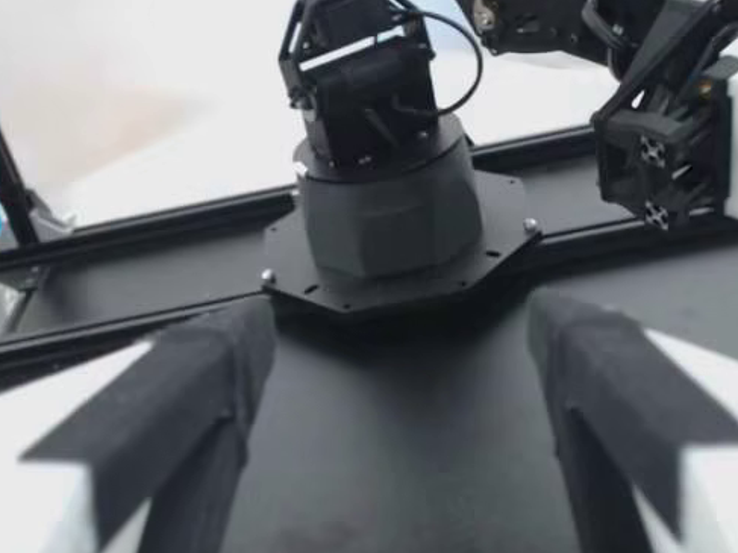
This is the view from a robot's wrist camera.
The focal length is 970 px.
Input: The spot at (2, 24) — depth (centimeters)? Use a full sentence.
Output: Measured from the camera, the spot at (2, 24) is 78 cm away.
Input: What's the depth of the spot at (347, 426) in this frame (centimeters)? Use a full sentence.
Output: Seen from the camera, the spot at (347, 426) lies at a depth of 57 cm.
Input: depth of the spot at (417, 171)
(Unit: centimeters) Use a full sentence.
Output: Judging by eye, the spot at (417, 171) is 63 cm from the camera.
